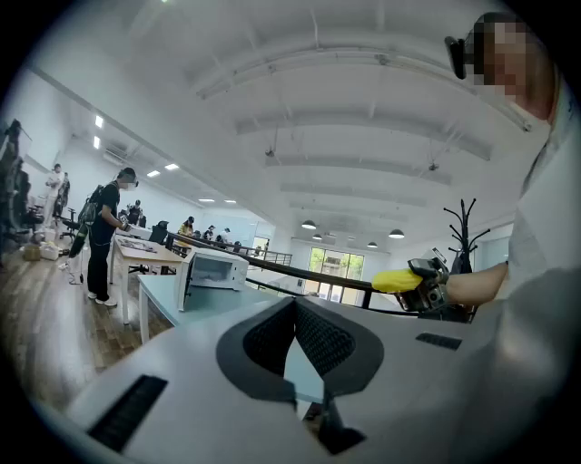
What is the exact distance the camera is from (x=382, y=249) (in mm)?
6291

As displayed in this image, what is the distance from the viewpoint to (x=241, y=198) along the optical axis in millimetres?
3535

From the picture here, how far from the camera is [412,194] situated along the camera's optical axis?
11.696ft

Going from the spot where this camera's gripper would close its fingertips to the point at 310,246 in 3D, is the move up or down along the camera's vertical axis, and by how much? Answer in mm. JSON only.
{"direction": "down", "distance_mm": 678}

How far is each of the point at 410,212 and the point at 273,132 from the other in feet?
18.15

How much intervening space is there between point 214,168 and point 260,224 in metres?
3.42

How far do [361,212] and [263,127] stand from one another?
15.165 feet

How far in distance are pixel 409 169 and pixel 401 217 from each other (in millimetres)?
2692

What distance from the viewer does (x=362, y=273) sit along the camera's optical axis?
625.7 cm

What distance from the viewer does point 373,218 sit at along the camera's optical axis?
540.4cm

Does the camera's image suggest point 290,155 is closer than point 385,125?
No

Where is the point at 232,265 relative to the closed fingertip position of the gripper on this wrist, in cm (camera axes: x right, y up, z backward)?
(-45.6, -21.5, -87.1)

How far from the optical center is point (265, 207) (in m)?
4.93

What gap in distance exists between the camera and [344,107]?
180.6 cm

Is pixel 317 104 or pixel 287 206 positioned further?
pixel 287 206

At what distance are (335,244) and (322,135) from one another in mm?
5000

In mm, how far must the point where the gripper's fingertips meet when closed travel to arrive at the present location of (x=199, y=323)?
644

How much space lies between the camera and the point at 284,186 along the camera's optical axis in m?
5.07

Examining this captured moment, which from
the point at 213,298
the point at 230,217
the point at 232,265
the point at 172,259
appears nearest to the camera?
the point at 213,298

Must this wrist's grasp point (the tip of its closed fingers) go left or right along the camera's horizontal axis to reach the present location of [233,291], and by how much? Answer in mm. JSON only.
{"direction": "left", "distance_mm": 451}

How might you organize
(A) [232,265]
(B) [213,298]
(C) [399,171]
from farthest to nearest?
(C) [399,171] > (A) [232,265] > (B) [213,298]

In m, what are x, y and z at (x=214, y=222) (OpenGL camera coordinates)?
(-3.561, 0.391, -5.857)

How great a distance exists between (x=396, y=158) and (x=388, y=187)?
1.24 m

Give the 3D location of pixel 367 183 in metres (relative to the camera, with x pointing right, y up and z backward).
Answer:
(2.376, 1.501, -3.891)

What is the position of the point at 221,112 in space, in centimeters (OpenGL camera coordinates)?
(-139.3, 236.7, -205.7)

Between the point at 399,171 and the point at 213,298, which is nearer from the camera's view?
the point at 213,298

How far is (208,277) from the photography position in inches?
37.85
